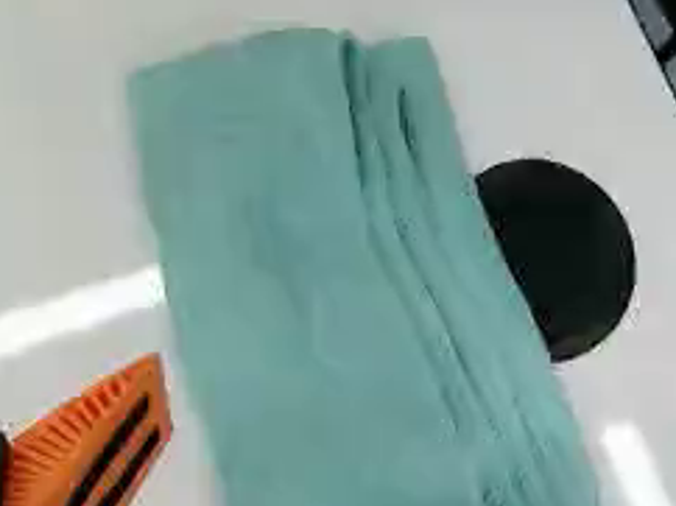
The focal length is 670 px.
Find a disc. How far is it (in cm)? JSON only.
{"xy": [571, 264], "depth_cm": 29.6}
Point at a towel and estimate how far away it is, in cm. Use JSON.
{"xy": [308, 362], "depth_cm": 25.4}
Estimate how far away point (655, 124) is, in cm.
31.8
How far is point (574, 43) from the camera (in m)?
0.322
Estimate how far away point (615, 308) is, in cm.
29.4
